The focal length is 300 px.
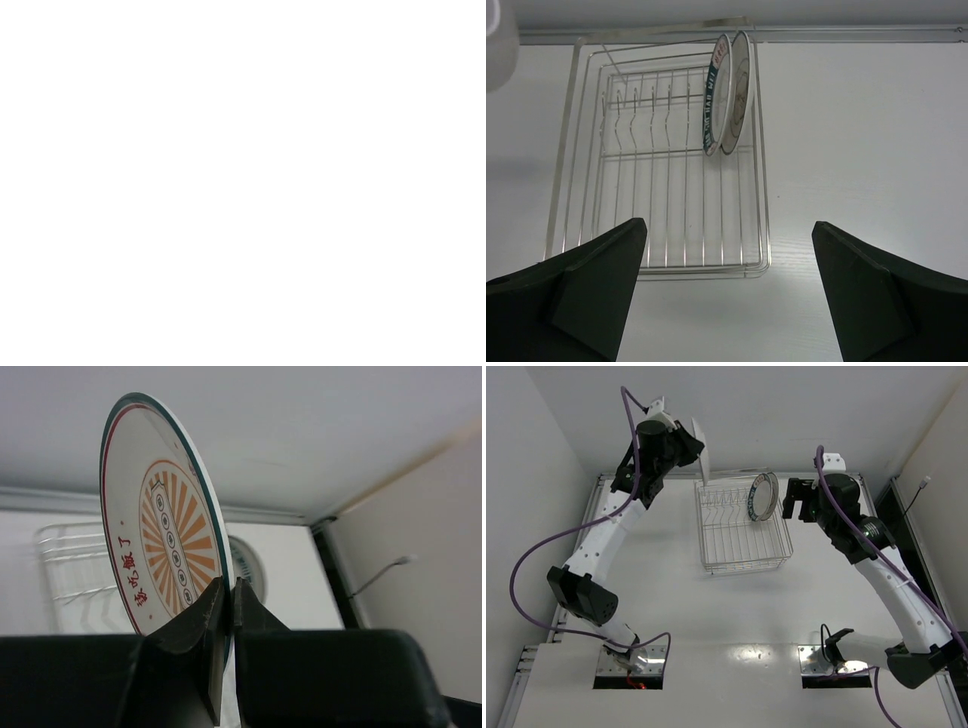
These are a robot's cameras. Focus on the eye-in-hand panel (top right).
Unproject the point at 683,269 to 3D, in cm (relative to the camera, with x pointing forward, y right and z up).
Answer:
(47.6, -7.8, -13.6)

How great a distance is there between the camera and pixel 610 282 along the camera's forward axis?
4.20 inches

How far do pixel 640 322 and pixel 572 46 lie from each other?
0.577 m

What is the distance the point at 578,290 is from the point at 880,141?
524 mm

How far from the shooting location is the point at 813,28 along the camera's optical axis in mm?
588

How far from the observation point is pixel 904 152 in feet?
1.619

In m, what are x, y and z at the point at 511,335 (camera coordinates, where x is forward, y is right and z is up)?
(0.059, -0.045, -0.030)

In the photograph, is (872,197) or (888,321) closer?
(888,321)

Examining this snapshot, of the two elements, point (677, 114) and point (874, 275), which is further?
point (677, 114)

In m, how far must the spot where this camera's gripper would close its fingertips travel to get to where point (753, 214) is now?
0.344

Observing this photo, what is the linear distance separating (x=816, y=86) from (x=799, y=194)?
20.7 cm

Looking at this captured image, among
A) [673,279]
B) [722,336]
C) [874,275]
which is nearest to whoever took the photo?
[874,275]

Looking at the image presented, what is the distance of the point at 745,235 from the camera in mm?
481

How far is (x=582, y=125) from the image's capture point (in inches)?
22.57

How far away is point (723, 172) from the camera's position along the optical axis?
516 millimetres

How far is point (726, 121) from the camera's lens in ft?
1.306

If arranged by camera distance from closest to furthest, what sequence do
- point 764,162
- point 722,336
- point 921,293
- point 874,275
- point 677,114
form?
point 921,293 < point 874,275 < point 722,336 < point 764,162 < point 677,114

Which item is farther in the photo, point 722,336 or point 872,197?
point 872,197

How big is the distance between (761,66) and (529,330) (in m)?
0.577

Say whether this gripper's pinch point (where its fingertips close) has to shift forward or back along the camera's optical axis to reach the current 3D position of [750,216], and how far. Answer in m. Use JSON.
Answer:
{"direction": "forward", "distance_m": 0.340}

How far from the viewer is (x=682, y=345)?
447 millimetres

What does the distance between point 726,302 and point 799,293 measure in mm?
112

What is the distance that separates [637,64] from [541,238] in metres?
0.379

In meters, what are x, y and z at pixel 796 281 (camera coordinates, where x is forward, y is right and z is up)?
(0.455, 0.099, -0.149)

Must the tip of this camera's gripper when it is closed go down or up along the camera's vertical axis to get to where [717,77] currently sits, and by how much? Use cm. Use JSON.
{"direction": "up", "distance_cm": 19.9}

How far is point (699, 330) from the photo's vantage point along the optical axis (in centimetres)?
45.1

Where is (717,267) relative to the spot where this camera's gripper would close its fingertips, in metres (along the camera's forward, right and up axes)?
(0.322, -0.022, -0.111)
